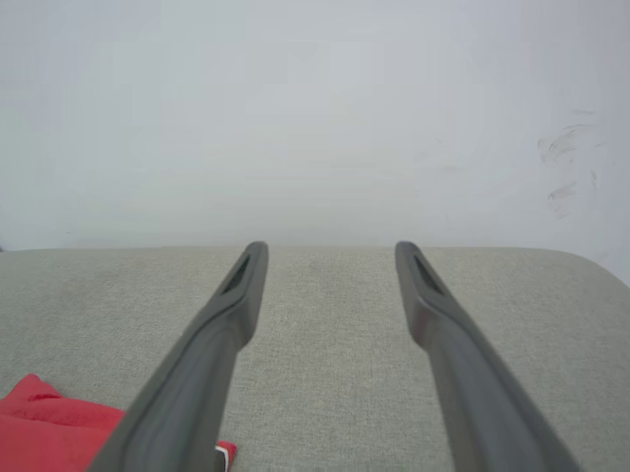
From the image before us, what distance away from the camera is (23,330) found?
1.211 feet

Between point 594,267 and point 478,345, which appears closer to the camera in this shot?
point 478,345

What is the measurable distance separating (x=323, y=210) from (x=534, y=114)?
42.0cm

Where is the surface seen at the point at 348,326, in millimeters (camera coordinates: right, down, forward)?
(34, 93, 329)

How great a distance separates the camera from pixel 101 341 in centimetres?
34.2

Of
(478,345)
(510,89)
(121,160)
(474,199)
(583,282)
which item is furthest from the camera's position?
(121,160)

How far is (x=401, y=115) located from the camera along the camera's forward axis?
1.855ft

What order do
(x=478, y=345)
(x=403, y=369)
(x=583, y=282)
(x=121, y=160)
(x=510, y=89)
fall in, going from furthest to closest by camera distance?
(x=121, y=160) → (x=510, y=89) → (x=583, y=282) → (x=403, y=369) → (x=478, y=345)

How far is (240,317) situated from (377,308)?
0.288 m

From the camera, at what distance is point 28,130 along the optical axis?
0.718 meters

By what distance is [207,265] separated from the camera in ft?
1.554

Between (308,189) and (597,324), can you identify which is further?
(308,189)

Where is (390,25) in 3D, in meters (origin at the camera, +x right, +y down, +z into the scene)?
(0.124, -0.344, 0.507)

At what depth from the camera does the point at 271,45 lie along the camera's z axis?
55.3 cm

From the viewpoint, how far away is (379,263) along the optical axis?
1.452 ft

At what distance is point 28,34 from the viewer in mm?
620

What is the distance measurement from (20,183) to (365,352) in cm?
95.7

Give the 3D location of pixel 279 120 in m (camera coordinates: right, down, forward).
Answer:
(-0.068, -0.222, 0.609)

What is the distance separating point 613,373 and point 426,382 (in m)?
0.168

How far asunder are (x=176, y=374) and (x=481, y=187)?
64.6 cm

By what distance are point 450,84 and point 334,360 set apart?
491 millimetres

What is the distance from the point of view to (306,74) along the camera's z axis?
0.564m

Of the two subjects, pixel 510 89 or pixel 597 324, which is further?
pixel 510 89
